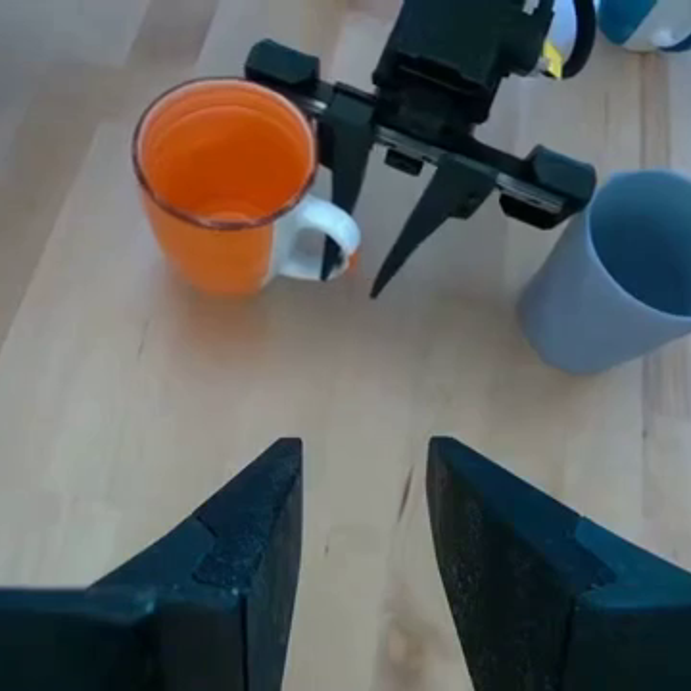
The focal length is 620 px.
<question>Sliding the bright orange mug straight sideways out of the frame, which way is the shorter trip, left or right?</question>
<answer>left</answer>
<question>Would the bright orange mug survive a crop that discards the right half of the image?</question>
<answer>yes</answer>
